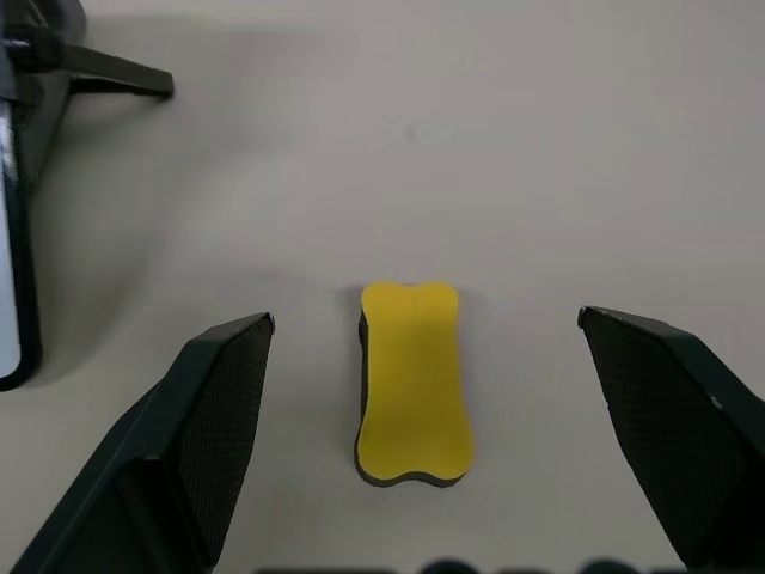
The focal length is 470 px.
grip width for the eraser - 0.03 m
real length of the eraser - 0.07 m
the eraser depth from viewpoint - 0.16 m
